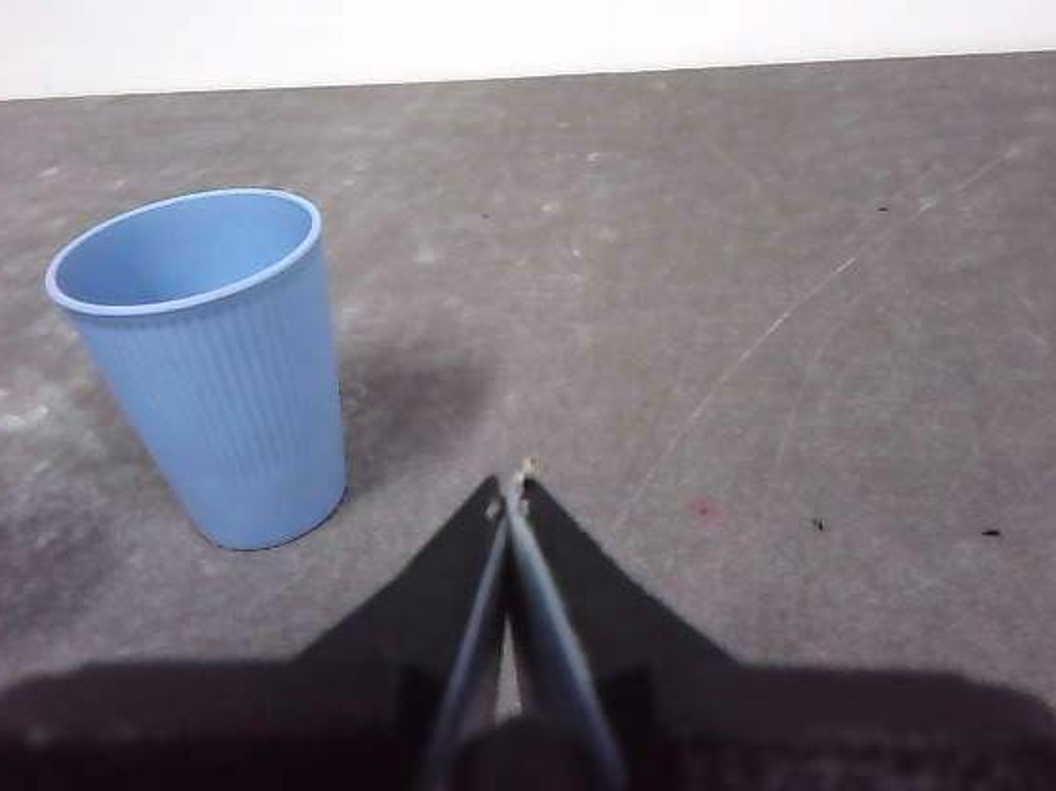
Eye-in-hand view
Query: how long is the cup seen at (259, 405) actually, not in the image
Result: ~0.122m
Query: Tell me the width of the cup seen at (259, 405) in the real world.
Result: ~0.071m
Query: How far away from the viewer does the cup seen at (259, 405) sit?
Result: ~0.265m
